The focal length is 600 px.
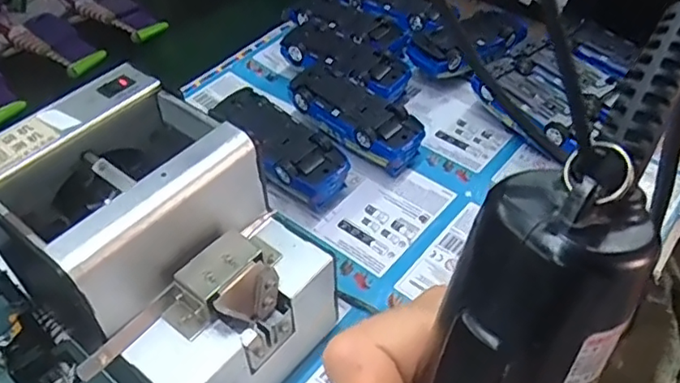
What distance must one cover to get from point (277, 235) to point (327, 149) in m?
0.132

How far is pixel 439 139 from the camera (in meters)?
0.555

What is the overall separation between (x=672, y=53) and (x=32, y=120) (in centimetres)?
33.9

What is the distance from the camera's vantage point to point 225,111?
51.5 cm

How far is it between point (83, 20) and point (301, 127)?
342mm

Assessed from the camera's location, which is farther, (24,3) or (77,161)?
(24,3)

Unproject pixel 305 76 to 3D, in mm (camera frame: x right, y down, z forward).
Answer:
(-32, -106, 550)

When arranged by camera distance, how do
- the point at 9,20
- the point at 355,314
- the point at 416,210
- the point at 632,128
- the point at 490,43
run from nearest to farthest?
the point at 632,128
the point at 355,314
the point at 416,210
the point at 490,43
the point at 9,20

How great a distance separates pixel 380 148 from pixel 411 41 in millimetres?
149

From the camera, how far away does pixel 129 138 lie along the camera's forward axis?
38.8cm

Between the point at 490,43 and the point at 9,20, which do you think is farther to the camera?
the point at 9,20

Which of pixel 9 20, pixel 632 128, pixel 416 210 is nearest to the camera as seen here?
pixel 632 128

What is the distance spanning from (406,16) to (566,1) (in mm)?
184

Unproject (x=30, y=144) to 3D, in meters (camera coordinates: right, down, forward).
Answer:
(-0.174, -0.027, 0.335)

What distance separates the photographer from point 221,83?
0.611 m

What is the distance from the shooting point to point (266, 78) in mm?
628

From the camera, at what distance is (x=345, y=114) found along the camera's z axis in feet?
1.691

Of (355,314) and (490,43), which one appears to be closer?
(355,314)

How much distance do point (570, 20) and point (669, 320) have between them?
36.2cm

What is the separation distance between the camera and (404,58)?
60.8 cm

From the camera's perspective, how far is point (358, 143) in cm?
50.7

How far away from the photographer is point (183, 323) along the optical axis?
327 mm

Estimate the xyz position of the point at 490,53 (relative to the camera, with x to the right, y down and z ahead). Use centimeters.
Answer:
(15.2, -13.9, 60.1)
